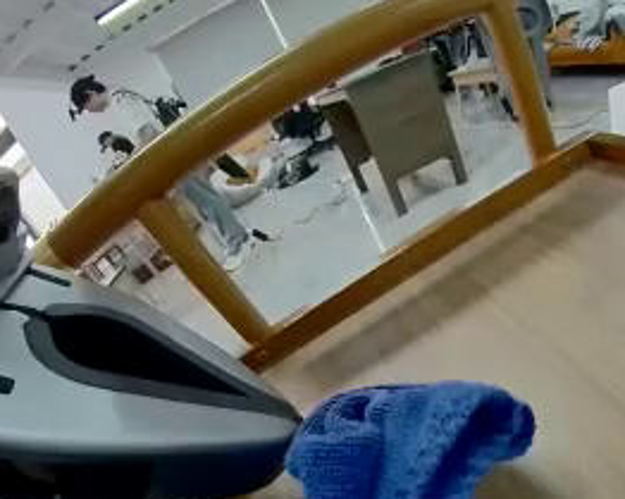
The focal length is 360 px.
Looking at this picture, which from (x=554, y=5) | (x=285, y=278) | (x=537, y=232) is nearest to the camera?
(x=537, y=232)

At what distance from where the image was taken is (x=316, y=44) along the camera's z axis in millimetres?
185

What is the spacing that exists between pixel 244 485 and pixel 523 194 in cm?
21.3

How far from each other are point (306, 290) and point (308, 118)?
3973mm

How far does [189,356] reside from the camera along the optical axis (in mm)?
116

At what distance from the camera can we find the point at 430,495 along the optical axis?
60 millimetres

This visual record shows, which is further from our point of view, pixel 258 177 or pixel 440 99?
pixel 258 177

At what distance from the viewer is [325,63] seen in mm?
188

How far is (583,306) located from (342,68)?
0.17 metres

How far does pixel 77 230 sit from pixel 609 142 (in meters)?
0.32

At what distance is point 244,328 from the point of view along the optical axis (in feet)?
0.73

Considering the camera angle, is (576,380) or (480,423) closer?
(480,423)

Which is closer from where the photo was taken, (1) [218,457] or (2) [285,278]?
(1) [218,457]

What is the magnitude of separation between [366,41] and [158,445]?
0.662ft

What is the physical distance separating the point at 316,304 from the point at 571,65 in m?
4.59

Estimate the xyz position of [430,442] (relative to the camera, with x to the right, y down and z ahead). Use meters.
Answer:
(0.025, 0.041, 0.067)

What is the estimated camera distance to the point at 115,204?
0.19 metres

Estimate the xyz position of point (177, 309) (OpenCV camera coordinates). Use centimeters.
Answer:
(-99.6, 41.3, 262.0)

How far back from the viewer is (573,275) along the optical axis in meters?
0.14

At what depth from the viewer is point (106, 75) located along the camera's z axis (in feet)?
16.26

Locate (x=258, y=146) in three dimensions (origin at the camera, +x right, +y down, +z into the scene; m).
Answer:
(-0.759, -1.438, 5.170)

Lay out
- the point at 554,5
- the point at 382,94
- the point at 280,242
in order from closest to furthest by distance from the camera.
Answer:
the point at 382,94
the point at 280,242
the point at 554,5

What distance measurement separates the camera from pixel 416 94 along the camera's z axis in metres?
1.78
